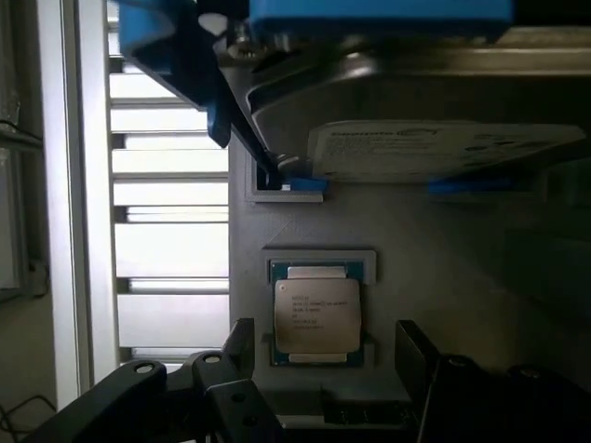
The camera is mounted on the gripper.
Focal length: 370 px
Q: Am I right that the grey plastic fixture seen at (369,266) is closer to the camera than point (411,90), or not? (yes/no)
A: No.
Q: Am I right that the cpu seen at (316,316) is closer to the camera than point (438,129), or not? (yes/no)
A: No.
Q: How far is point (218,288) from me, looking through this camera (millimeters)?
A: Depth: 201 mm.
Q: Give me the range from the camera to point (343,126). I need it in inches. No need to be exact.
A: It's about 3 in away.
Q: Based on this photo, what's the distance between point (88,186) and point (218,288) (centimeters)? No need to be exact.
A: Looks like 9 cm.
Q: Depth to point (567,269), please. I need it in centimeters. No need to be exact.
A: It's roughly 14 cm from the lens.
